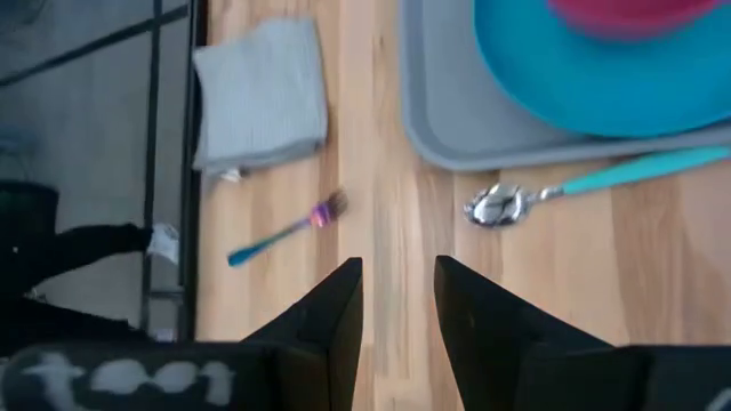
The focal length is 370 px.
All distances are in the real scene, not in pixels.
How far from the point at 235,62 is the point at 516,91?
1.230ft

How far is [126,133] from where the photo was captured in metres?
2.117

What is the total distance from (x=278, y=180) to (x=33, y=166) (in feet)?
10.018

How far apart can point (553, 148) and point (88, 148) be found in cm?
274.5

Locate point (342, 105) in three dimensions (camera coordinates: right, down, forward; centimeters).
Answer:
(-3.1, -12.2, 43.2)

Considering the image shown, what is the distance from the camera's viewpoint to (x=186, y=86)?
52.8 cm

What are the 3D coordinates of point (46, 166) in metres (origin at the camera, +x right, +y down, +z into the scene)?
(-2.179, -0.294, 2.473)

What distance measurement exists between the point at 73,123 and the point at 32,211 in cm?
60.2

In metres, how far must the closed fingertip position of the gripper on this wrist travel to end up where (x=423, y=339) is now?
0.290

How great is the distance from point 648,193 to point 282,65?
0.409 m

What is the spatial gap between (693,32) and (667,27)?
0.088 m

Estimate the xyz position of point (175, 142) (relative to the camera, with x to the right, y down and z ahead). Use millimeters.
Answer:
(-301, -105, 574)

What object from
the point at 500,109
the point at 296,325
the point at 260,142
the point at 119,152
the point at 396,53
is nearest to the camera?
the point at 296,325

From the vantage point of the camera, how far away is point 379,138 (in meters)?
0.408

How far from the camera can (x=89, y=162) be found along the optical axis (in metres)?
2.255

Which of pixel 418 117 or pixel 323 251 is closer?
pixel 418 117

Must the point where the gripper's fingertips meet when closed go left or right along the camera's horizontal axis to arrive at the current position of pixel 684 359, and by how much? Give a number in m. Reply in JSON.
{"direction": "right", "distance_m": 0.021}

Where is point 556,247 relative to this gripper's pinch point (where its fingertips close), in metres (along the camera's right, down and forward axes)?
(0.156, 0.014, 0.215)

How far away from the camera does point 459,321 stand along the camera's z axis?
8.4 cm

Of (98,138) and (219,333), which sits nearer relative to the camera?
(219,333)

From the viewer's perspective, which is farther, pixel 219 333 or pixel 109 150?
pixel 109 150

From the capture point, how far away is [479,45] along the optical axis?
325 millimetres

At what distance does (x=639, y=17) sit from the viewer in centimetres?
22.9

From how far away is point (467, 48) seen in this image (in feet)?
1.209

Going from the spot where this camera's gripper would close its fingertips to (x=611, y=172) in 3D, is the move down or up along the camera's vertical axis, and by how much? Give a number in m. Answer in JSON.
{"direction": "up", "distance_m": 0.049}

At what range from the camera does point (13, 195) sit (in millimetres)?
2134

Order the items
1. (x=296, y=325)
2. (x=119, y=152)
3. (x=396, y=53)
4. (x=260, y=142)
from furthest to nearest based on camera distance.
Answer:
(x=119, y=152) → (x=260, y=142) → (x=396, y=53) → (x=296, y=325)
